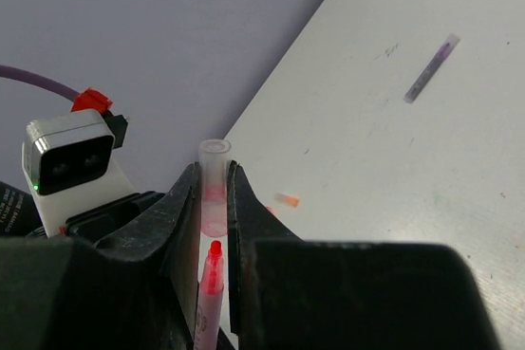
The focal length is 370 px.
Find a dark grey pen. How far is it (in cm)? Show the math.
Pixel: (452, 40)
Opposite edges: (407, 102), (455, 36)
Size in pixels = √((455 − 407)² + (102 − 36)²) = 82 px
Real size ≈ 12.4 cm
Depth = focal length × real size ÷ size in pixels = 370 × 12.4 ÷ 82 = 56.0 cm
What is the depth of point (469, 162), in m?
0.43
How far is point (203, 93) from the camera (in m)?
0.77
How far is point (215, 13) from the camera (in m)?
0.74
